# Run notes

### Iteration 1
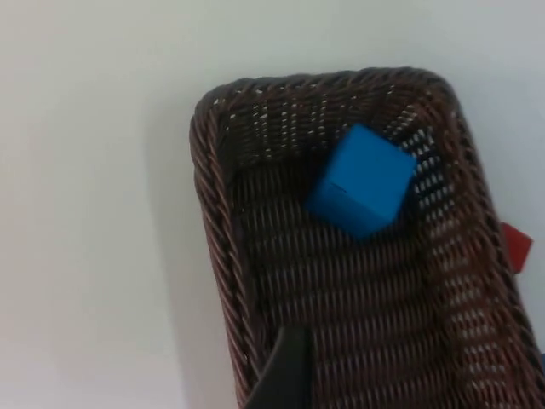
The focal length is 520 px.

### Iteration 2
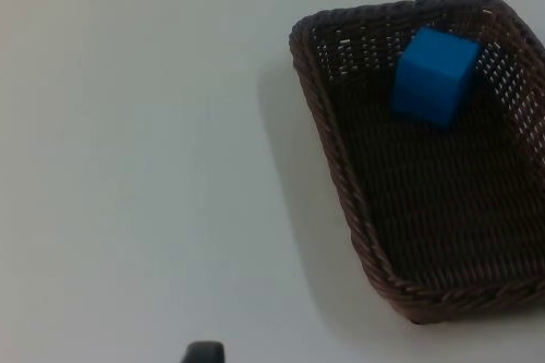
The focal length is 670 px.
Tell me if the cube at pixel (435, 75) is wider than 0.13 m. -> No
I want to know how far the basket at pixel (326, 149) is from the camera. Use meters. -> Around 0.467 m
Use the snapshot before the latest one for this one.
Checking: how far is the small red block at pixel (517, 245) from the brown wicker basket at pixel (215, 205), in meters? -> Around 0.239 m
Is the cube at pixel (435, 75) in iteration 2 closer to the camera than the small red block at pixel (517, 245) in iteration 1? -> No
